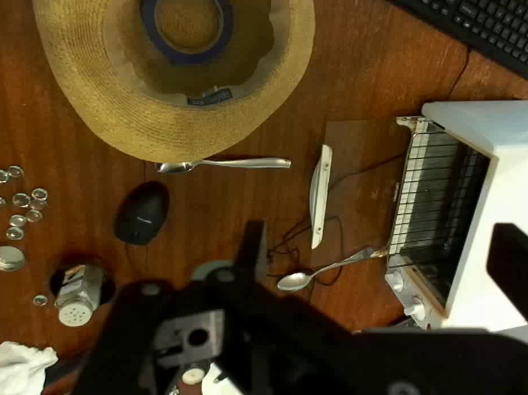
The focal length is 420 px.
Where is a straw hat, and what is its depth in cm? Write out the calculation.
Pixel: (169, 127)
Edge pixels: (54, 75), (303, 75)
Size in the image = 303 - 54 = 249 px
Actual size ≈ 27.0 cm
Distance from the camera = focal length × actual size / size in the image = 420 × 27.0 / 249 = 45.5 cm
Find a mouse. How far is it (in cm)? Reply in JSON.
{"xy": [144, 214], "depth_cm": 61.3}
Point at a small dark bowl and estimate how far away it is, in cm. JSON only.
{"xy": [56, 279], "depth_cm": 61.7}
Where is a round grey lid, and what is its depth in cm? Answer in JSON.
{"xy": [6, 258], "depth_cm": 61.3}
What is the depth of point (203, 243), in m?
0.71
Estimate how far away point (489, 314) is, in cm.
70.5
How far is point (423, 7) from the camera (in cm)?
60.0
